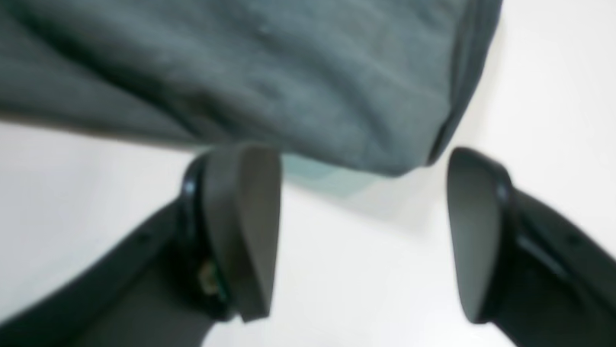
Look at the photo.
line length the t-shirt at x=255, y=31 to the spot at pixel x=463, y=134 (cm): 11.1
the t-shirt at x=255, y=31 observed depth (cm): 18.0
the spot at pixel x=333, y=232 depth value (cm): 19.5
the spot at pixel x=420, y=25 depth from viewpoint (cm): 19.1
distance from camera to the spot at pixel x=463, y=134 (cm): 20.8
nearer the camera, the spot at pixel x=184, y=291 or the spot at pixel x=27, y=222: spot at pixel x=184, y=291
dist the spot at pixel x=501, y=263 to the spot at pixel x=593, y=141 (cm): 18.8
